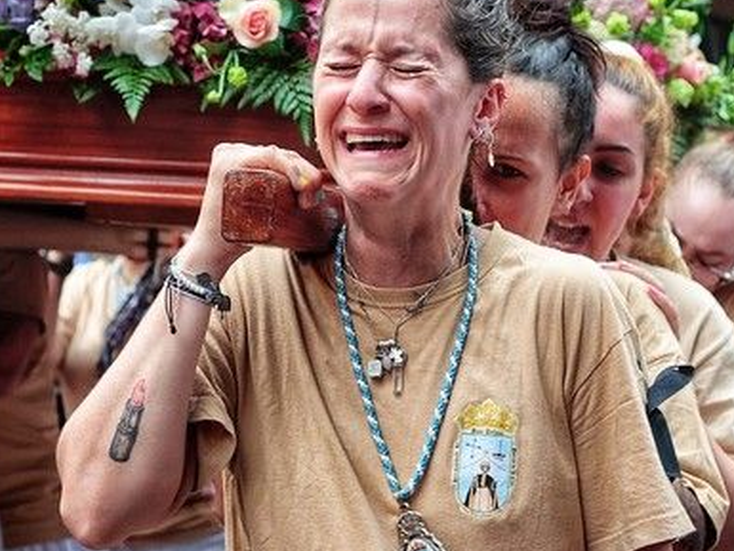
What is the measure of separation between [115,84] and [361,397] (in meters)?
1.06

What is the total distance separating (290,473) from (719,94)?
1827 mm

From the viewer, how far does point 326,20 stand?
1729 mm

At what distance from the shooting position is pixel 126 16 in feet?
8.53

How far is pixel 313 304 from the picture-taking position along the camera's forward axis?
5.80ft

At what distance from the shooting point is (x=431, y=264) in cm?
174

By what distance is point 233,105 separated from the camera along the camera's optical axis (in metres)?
2.63

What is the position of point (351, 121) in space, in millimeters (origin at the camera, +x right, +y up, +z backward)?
(-15, 156, -1674)

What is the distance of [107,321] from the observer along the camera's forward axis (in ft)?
13.5

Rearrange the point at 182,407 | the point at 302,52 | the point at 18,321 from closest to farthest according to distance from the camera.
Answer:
the point at 182,407 → the point at 302,52 → the point at 18,321

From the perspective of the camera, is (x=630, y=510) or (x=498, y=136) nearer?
(x=630, y=510)

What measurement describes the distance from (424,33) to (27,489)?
2.44 metres

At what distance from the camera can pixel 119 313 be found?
3.88 meters

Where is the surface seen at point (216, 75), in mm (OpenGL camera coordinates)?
(-236, 314, -2612)

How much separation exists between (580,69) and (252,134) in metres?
0.66

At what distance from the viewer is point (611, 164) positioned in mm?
2305

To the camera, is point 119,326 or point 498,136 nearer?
point 498,136

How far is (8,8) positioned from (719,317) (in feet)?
4.03

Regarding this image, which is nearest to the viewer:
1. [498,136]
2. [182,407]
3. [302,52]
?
[182,407]

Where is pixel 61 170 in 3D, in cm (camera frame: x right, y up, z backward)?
(-49, 17, -271)

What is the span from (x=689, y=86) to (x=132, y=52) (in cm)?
108

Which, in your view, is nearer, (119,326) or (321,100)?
(321,100)

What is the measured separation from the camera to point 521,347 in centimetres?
170
